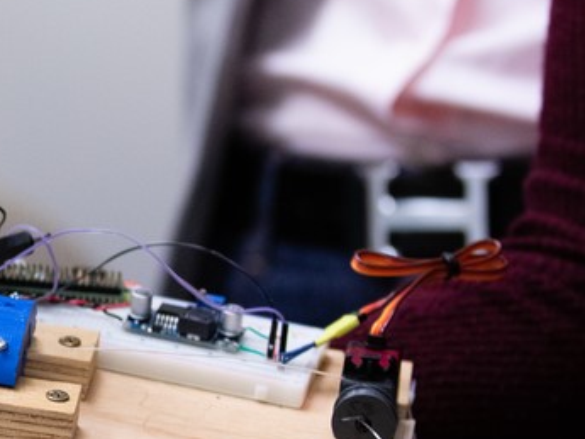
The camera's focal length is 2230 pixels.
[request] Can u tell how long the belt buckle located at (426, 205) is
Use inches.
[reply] 2.3 inches
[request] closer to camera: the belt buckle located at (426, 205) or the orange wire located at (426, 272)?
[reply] the orange wire
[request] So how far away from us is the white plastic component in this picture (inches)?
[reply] 33.6 inches
